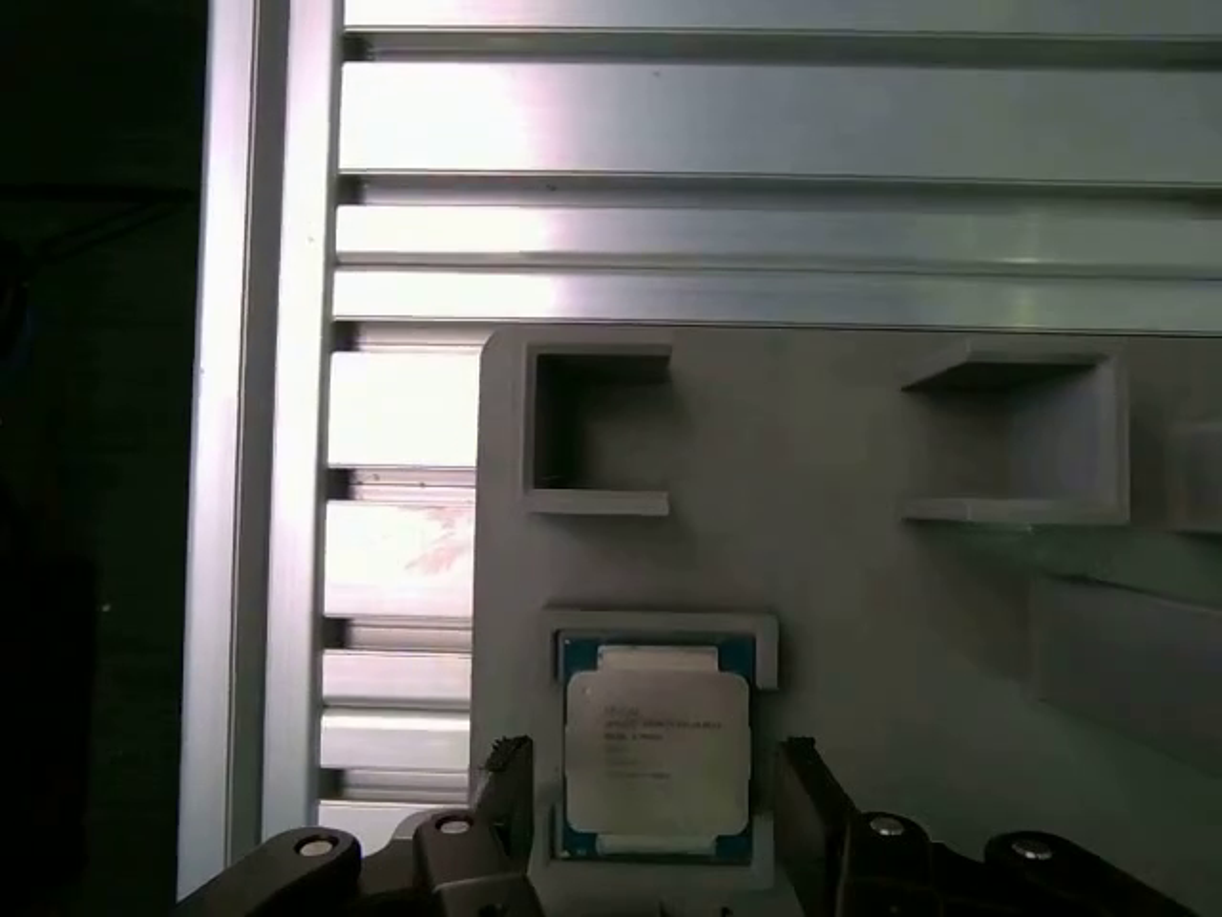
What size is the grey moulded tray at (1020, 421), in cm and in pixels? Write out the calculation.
Actual span ≈ 4.9 cm
Opposite edges: (911, 431), (1127, 431)
Apparent span = 1127 - 911 = 216 px
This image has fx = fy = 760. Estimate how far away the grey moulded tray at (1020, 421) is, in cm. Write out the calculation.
Depth = focal length × actual span / apparent span = 760 × 4.9 / 216 = 17.2 cm
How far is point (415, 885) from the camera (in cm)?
10.1
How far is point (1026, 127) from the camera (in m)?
0.200
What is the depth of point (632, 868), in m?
0.178
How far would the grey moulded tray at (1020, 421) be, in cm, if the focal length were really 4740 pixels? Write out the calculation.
Depth = focal length × actual span / apparent span = 4740 × 4.9 / 216 = 107.5 cm
